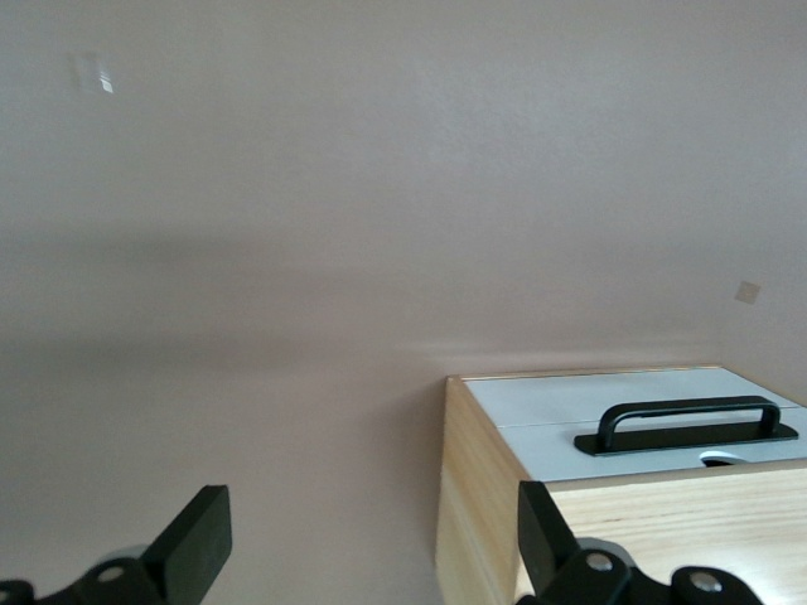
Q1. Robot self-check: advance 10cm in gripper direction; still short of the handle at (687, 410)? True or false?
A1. true

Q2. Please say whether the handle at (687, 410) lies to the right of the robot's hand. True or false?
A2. true

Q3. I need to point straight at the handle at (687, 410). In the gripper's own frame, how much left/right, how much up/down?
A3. right: 23.3cm, then down: 3.8cm

